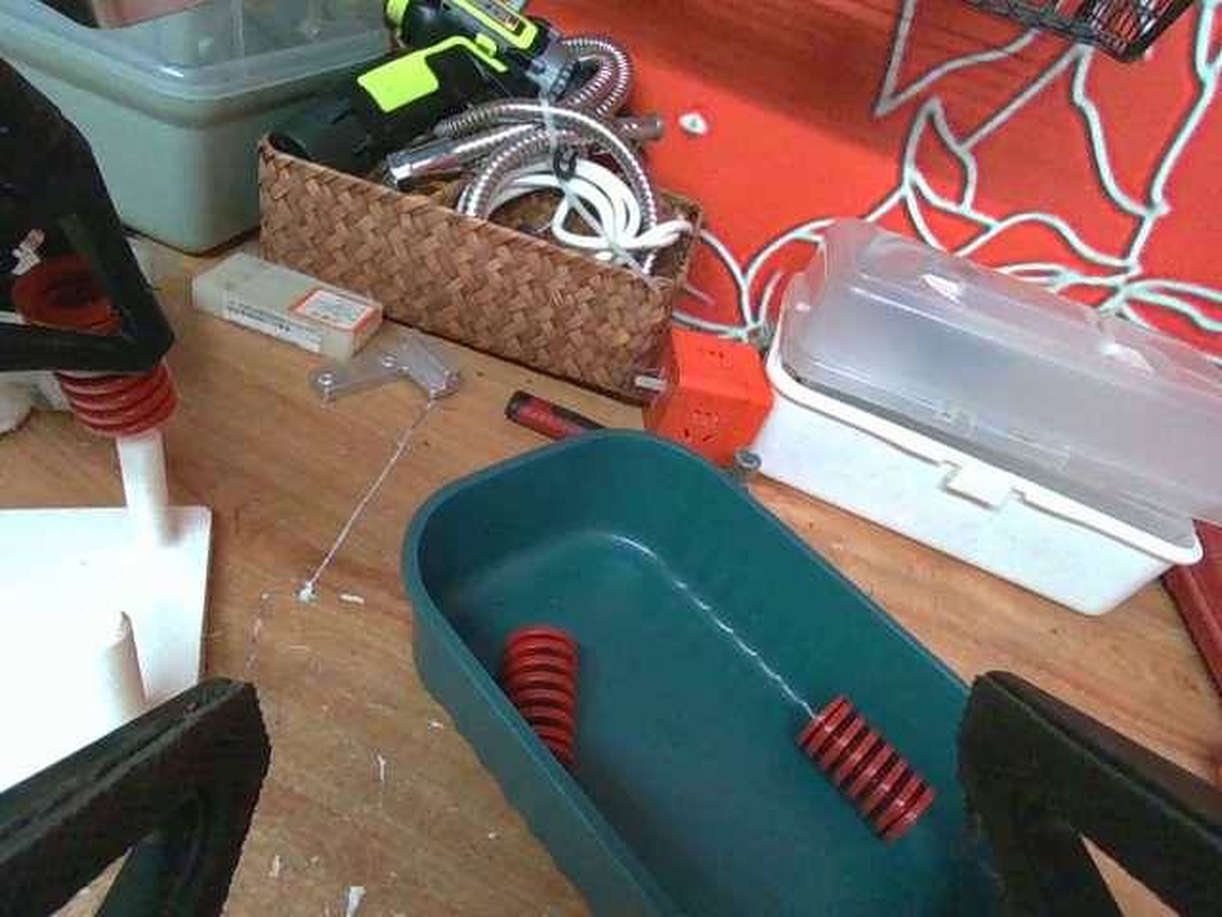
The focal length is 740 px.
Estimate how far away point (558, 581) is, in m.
0.354
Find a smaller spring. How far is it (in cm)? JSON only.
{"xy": [846, 749], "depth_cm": 30.6}
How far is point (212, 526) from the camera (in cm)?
32.4
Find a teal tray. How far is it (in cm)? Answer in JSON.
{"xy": [711, 621], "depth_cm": 36.2}
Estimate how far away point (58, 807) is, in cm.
6.3
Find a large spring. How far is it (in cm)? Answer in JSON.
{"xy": [58, 295], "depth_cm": 21.1}
